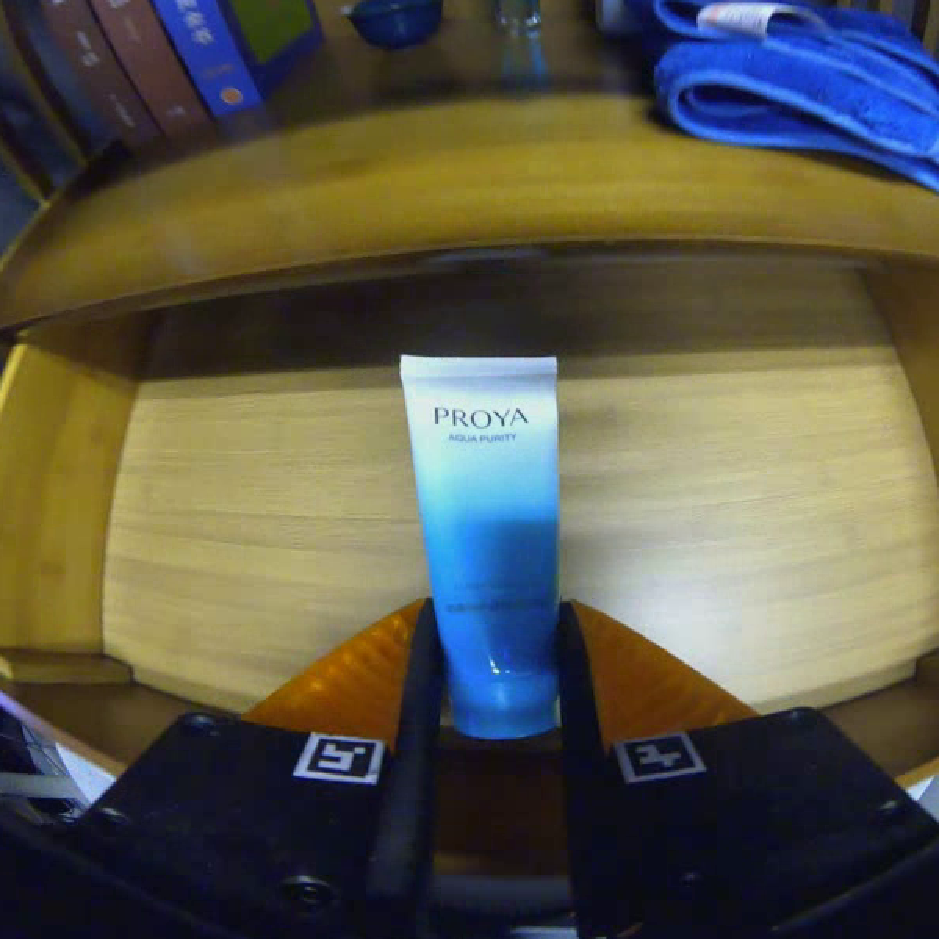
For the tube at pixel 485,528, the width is 3.5cm.
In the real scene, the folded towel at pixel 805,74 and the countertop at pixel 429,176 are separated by 15.6cm, point to point.
